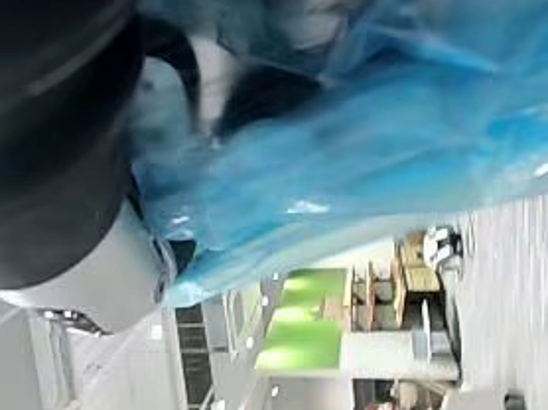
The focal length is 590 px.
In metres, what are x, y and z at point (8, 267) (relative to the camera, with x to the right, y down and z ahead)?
(-0.041, 0.010, 0.090)

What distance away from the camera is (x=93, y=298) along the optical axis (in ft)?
0.377

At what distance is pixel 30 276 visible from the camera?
0.314 feet

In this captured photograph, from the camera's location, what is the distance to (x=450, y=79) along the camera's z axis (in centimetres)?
9.2

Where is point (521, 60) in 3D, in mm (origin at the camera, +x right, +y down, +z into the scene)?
(36, -21, 88)

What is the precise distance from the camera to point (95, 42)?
0.217 ft

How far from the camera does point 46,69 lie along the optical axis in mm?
64

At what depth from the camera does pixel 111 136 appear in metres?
0.080

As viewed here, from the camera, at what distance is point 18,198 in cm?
7.9

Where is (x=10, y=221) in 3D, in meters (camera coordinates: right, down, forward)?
(-0.037, 0.002, 0.081)

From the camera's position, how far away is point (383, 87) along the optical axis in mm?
95

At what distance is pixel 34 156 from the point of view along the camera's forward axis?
7.5 cm
